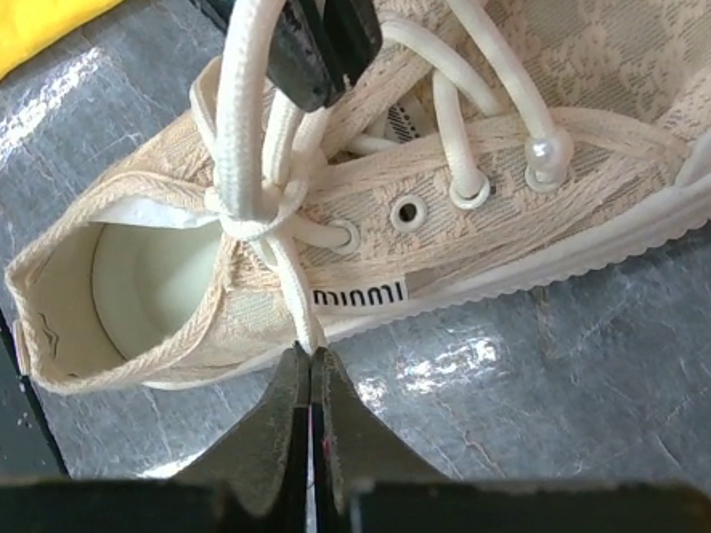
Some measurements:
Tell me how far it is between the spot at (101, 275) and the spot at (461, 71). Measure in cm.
Close to 14.0 centimetres.
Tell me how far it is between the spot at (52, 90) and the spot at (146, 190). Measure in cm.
Close to 15.4 centimetres.
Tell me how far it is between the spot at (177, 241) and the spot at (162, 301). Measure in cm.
Close to 2.2 centimetres.
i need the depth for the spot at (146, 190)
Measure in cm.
Around 15.1 centimetres.
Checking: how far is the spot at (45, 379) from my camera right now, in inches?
6.6 inches or so.
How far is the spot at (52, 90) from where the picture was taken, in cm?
The spot at (52, 90) sits about 26.8 centimetres away.
